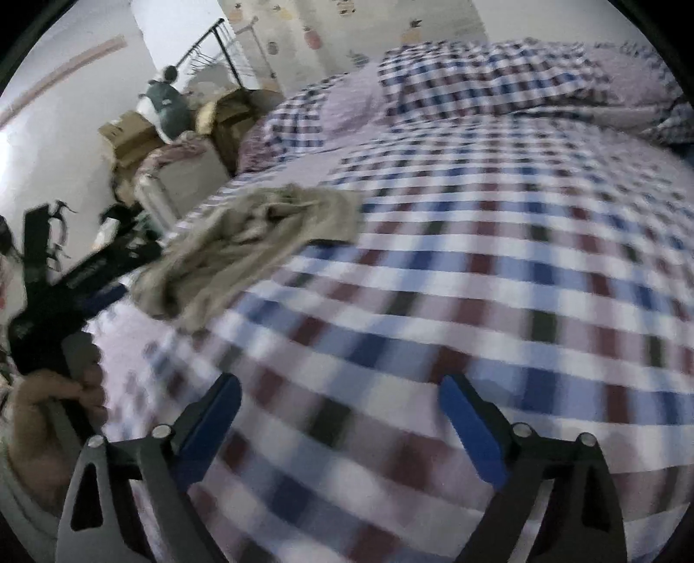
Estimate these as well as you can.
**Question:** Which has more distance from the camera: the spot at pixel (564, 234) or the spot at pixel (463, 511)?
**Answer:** spot at pixel (564, 234)

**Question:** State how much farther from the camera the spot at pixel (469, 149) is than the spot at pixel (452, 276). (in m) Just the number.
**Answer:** 0.166

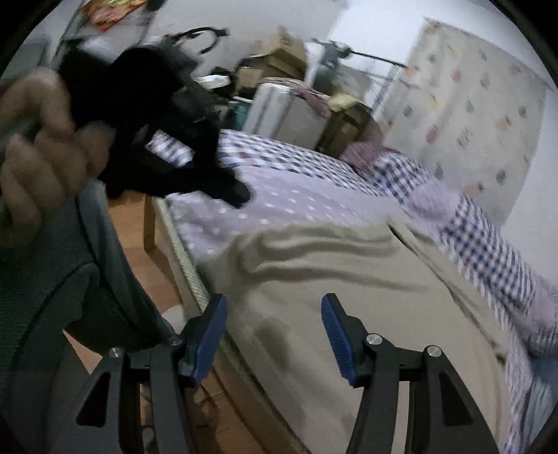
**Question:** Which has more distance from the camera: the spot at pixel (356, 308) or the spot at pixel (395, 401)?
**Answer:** spot at pixel (356, 308)

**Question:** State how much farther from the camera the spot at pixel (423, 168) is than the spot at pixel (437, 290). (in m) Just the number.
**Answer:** 0.690

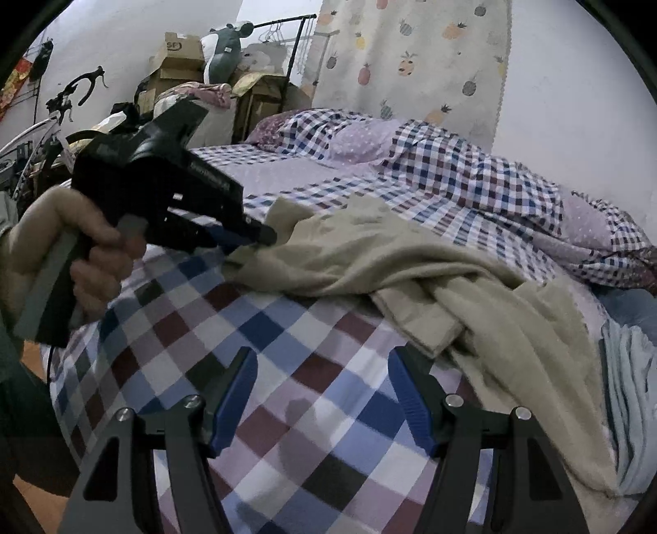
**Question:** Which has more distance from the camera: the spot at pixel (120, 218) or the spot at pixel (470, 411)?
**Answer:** spot at pixel (120, 218)

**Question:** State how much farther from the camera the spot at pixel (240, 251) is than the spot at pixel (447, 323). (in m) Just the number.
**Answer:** 0.048

